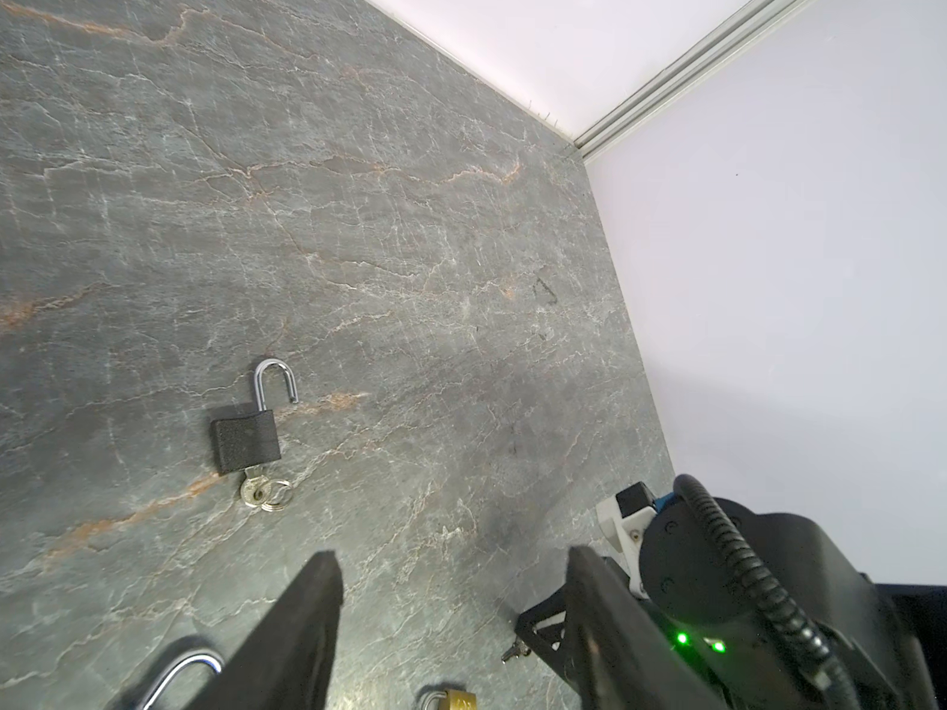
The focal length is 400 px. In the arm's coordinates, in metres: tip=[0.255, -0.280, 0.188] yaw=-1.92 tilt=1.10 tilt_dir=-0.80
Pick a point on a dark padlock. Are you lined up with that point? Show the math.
Dark padlock: pixel (244, 436)
Where the gripper would land if it went straight down: (223, 570)
Gap right in the picture: about -0.008 m, after correcting for the viewing angle (in raw pixels, the point is right of the landing spot)
Gap up in the picture: about 0.062 m
Picture right, in the arm's axes = (cos(yaw), sin(yaw)) = (cos(-1.92), sin(-1.92)) = (-0.342, -0.940)
Picture up, in the arm's axes = (-sin(yaw), cos(yaw)) = (0.940, -0.342)
Move = gap right * picture right + gap up * picture up = -0.008 * (-0.342, -0.940) + 0.062 * (0.940, -0.342) = (0.061, -0.014) m
New position = tip + move = (0.255, -0.280) + (0.061, -0.014) = (0.316, -0.294) m
Distance to move = sqrt(0.061^2 + (-0.014)^2) = 0.063 m
Lined up (within 0.02 m)? 0.063 >= 0.02, so no
